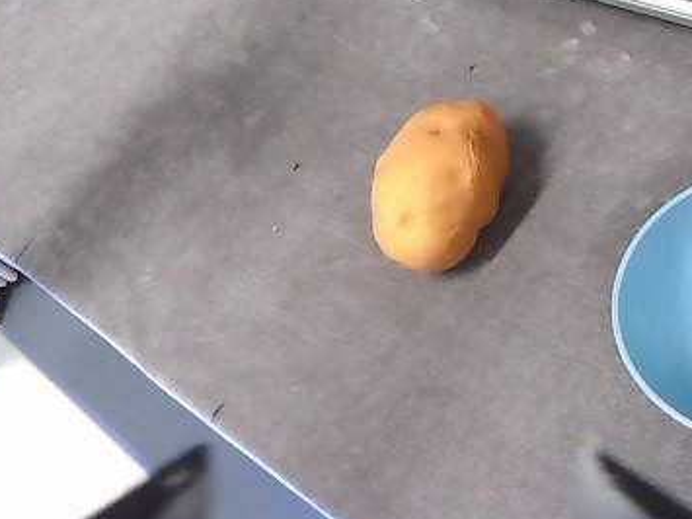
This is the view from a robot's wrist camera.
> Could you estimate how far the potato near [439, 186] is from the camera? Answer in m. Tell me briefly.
The potato near [439, 186] lies at roughly 0.429 m from the camera.
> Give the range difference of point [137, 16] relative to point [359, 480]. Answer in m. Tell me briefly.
Point [137, 16] is more remote from the camera than point [359, 480] by 0.268 m.
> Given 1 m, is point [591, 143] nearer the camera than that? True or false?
true
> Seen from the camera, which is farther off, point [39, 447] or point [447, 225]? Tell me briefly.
Looking at point [39, 447] and point [447, 225], the one further back is point [39, 447].
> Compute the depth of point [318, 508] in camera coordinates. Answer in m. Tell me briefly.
In this image, the depth of point [318, 508] is roughly 0.436 m.
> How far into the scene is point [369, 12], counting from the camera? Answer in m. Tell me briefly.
Point [369, 12] has a depth from the camera of 0.587 m.
